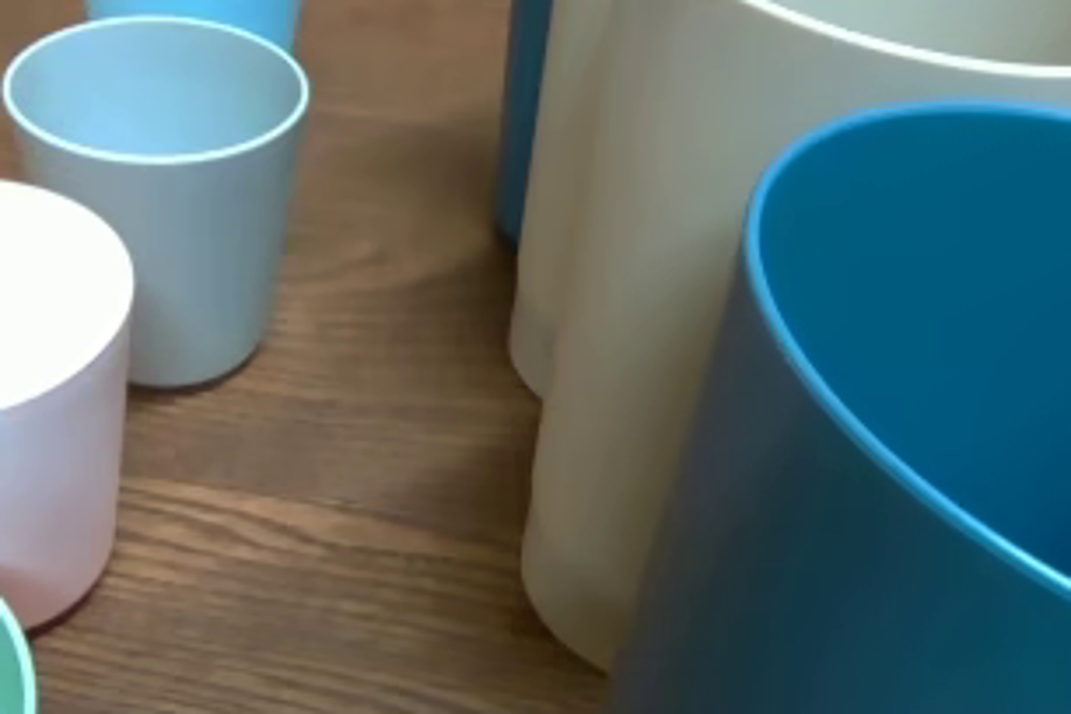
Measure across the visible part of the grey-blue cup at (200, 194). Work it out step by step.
True span ≈ 9.4 cm
Opposite edges: (114, 20), (267, 327)
Span in the image = √((267 - 114)² + (327 - 20)²) = 343 px
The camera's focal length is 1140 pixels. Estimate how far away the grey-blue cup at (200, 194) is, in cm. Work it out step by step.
Depth = focal length · true span / span in the image = 1140 · 9.4 / 343 = 31.2 cm
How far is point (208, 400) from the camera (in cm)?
32.8
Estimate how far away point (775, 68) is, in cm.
15.9
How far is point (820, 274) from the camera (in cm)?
14.4
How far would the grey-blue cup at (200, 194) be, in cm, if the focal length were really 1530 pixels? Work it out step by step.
Depth = focal length · true span / span in the image = 1530 · 9.4 / 343 = 41.9 cm
